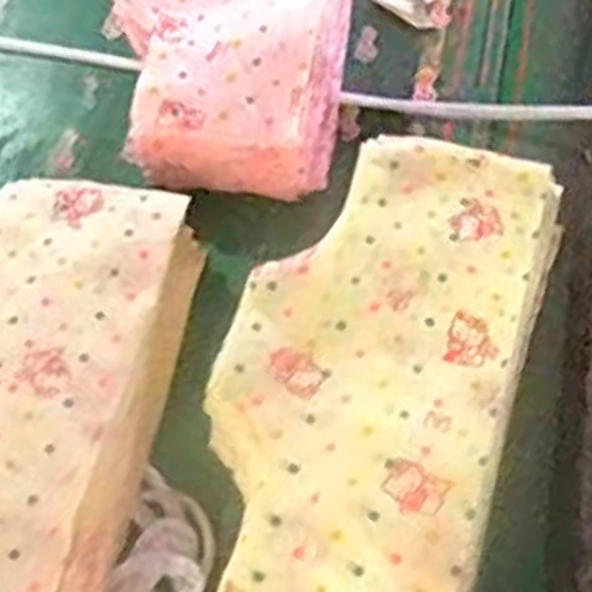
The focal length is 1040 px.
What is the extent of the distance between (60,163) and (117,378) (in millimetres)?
231

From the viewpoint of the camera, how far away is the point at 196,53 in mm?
711

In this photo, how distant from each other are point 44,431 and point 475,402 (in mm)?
238

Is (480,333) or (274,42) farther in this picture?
(274,42)

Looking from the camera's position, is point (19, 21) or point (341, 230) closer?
point (341, 230)

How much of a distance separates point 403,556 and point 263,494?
8.0cm

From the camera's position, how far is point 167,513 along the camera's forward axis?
622 millimetres

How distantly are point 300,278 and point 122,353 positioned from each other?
112 millimetres

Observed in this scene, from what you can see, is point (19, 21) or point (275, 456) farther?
point (19, 21)

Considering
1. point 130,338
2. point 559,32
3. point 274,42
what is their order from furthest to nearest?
1. point 559,32
2. point 274,42
3. point 130,338

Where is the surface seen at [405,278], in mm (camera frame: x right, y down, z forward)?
(64, -10, 608)

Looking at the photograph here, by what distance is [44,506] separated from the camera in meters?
0.57

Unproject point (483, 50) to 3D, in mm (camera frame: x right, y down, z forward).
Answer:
(143, -187, 785)

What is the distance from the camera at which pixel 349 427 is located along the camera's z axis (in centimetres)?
56.6

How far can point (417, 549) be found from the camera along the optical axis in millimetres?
533

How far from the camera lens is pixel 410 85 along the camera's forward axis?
0.78 m

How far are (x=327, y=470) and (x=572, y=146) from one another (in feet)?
1.05

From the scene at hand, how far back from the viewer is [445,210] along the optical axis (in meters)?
0.64

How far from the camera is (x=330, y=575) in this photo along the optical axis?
0.53m

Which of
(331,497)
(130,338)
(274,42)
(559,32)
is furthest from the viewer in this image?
(559,32)

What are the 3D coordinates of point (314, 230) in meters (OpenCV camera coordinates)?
(0.014, -0.046, 0.737)

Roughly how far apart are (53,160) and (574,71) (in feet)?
1.30

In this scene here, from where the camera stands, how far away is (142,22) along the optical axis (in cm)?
74.2
